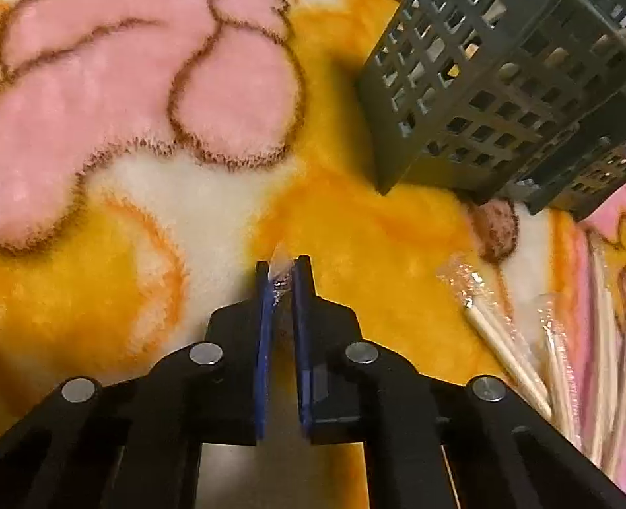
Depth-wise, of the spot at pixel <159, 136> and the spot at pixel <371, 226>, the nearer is the spot at pixel <159, 136>.
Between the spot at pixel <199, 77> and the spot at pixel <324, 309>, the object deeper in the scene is the spot at pixel <199, 77>.
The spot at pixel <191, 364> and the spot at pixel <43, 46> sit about 14 cm from each other.
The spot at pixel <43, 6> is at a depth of 12 cm.
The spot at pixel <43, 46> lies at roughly 12 cm from the camera.
